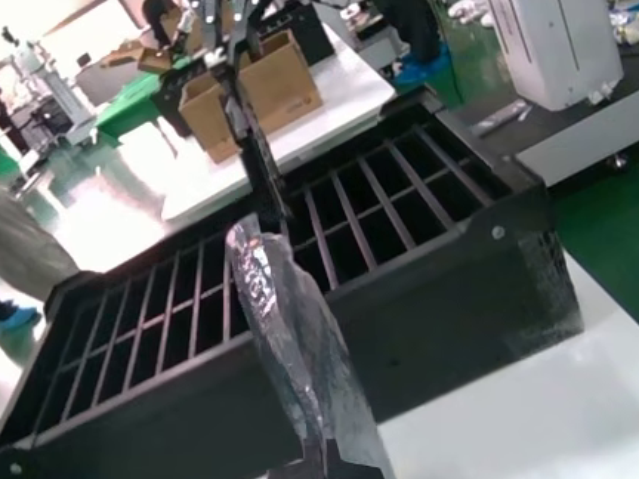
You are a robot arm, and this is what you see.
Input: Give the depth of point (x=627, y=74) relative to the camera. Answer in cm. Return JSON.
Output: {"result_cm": 172.2}
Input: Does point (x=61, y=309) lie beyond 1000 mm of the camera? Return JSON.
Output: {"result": false}
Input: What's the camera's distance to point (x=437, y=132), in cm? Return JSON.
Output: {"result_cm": 69.7}
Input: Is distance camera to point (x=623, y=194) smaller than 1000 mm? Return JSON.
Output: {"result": false}
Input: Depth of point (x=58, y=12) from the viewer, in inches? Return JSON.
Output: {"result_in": 267.5}
